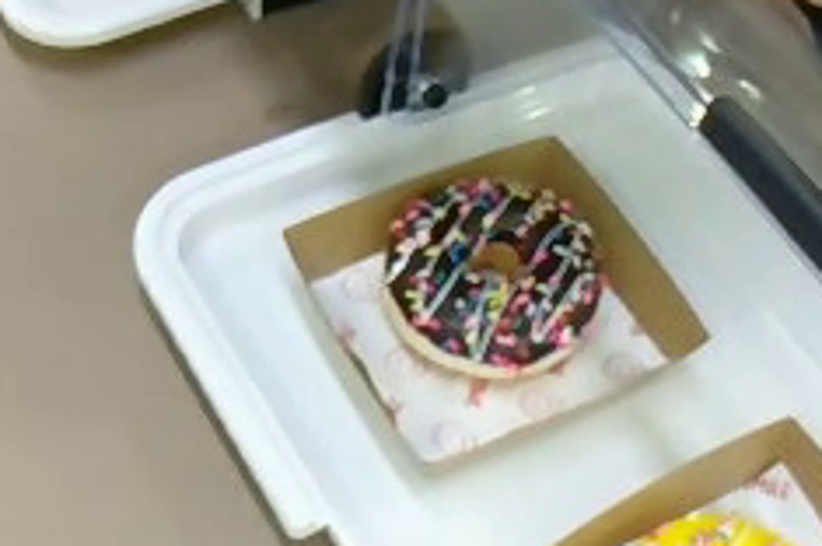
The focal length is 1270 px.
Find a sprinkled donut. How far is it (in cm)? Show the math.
Position in the image: (494, 285)
Edge pixels: (386, 280), (603, 280)
Span in the image = 603 - 386 = 217 px
Real span ~ 9.2 cm
Distance from the camera = focal length * real span / span in the image = 1270 * 9.2 / 217 = 53.8 cm
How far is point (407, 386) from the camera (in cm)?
52.5
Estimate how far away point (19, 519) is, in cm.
48.7
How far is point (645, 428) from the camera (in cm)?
53.4
